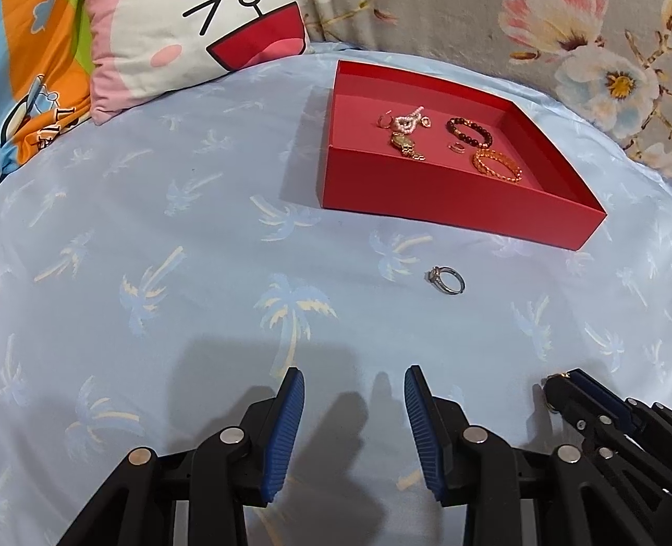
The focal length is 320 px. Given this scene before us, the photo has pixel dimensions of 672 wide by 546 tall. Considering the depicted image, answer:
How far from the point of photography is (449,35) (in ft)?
1.397

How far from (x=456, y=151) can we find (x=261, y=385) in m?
0.295

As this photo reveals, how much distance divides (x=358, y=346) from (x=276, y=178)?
14.7 centimetres

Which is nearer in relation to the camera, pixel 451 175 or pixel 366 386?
pixel 366 386

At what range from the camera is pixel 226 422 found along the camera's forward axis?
0.421ft

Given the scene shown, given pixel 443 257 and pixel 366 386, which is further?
pixel 443 257

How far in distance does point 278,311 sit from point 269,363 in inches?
1.17

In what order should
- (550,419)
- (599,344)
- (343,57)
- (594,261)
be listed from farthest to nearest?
1. (343,57)
2. (594,261)
3. (599,344)
4. (550,419)

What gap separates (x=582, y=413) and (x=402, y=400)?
0.316 ft

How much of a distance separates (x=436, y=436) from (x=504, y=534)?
0.118 feet

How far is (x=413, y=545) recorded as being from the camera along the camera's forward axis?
100 millimetres

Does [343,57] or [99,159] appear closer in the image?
[99,159]

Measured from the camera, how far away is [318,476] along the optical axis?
0.118m

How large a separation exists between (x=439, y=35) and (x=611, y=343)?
0.541 m

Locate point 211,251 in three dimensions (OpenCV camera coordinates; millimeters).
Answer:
(-76, -14, 187)

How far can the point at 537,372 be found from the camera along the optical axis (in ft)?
0.524

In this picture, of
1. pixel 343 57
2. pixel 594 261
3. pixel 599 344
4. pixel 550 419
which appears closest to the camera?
pixel 550 419

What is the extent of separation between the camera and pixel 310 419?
13.5 centimetres

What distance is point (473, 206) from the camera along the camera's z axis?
0.211m

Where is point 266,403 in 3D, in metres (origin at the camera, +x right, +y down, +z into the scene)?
(-0.022, 0.041, 0.093)

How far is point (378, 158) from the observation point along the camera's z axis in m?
0.186

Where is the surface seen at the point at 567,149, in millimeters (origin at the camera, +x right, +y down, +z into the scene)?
(356, -199, 379)

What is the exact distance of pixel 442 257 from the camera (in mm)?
207
